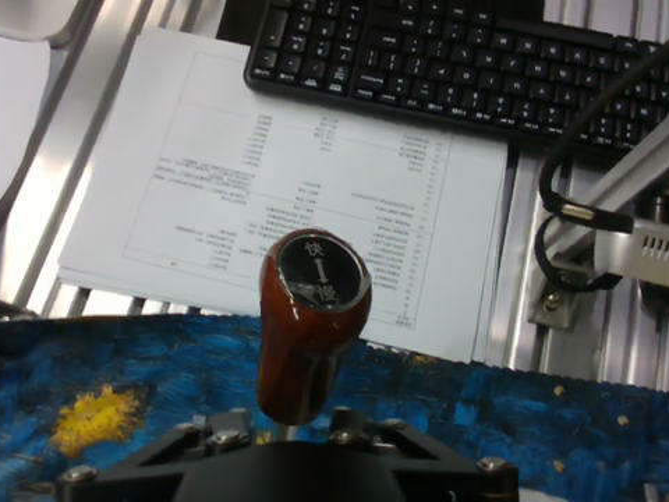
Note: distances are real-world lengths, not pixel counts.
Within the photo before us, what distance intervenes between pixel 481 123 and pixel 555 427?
0.218 meters

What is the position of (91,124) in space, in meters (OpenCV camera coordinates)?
(-0.188, -0.098, 0.479)

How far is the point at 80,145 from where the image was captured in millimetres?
472

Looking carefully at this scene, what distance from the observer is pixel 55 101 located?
1.587ft

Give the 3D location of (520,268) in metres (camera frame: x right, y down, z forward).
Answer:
(0.133, 0.012, 0.461)

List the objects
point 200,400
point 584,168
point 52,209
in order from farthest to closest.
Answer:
1. point 584,168
2. point 52,209
3. point 200,400

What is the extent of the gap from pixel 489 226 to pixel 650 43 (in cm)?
20.0

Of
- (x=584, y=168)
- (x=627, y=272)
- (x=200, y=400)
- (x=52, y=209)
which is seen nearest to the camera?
(x=627, y=272)

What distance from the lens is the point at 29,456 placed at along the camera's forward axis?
0.398 metres

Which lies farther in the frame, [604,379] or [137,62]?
[137,62]

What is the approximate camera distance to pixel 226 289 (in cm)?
44.4

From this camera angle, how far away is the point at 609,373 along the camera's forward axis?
441 mm

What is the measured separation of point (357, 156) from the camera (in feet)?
1.577

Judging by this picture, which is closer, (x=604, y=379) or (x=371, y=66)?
(x=604, y=379)

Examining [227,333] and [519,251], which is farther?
[519,251]

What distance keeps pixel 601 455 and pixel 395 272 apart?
0.176m

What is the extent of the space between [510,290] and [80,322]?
29.9 centimetres

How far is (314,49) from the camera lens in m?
0.484

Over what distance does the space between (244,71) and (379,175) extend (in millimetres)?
131

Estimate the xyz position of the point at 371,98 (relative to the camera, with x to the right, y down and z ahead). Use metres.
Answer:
(0.028, -0.115, 0.475)

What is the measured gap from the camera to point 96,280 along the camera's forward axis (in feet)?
1.444

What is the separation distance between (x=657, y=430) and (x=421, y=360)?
158 millimetres

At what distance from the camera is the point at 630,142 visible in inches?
18.67
